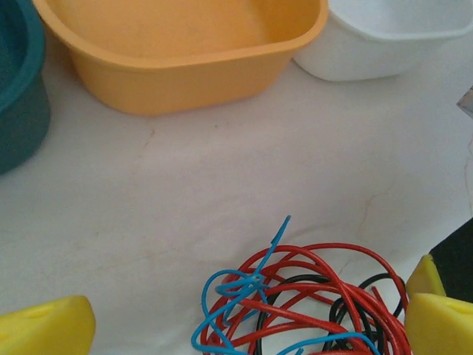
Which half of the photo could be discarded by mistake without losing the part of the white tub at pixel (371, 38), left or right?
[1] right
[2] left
2
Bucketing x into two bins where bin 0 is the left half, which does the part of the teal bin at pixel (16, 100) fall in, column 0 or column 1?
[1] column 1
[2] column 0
2
